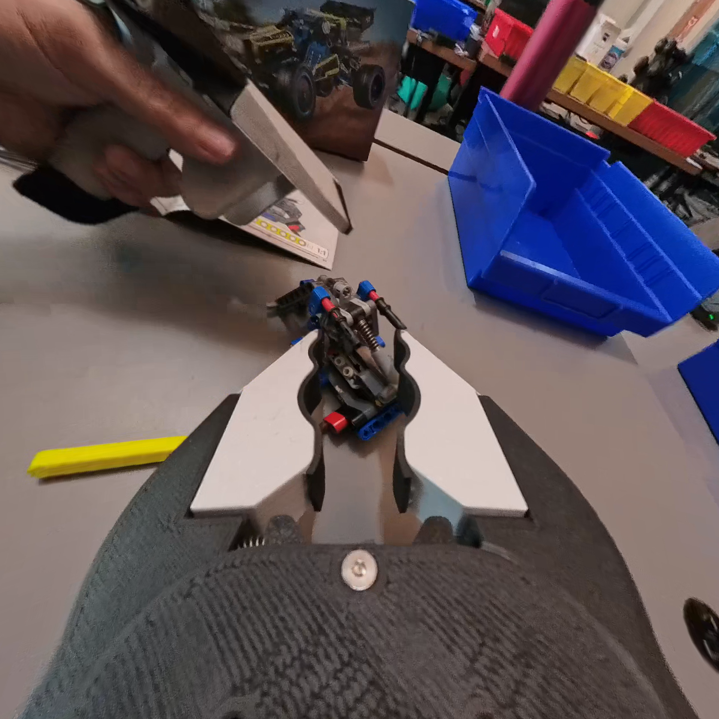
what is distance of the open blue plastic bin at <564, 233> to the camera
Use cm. Approximately 45.7 centimeters
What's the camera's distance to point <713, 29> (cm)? Approximately 438.5 centimeters
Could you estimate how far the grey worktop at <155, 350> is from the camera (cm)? Approximately 17.0 centimeters
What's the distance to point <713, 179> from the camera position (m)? Approximately 3.745 meters
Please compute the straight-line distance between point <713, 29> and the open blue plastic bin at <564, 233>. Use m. Approximately 7.747 meters
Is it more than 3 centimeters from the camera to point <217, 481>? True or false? True
